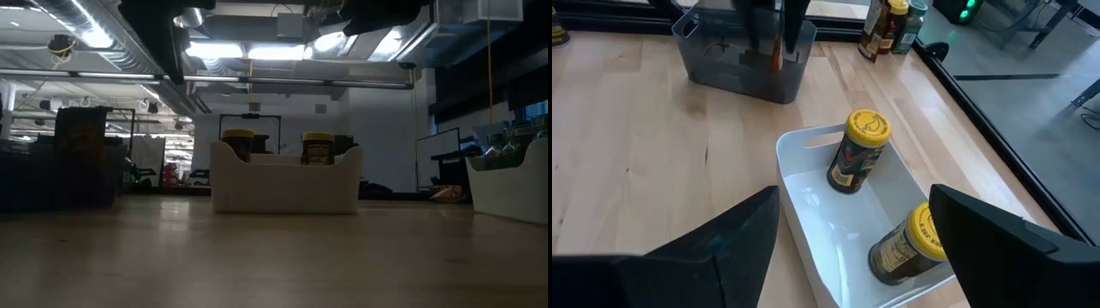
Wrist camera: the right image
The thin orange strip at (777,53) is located 34.9 cm from the end effector's fingertips.
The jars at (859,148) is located 19.8 cm from the end effector's fingertips.
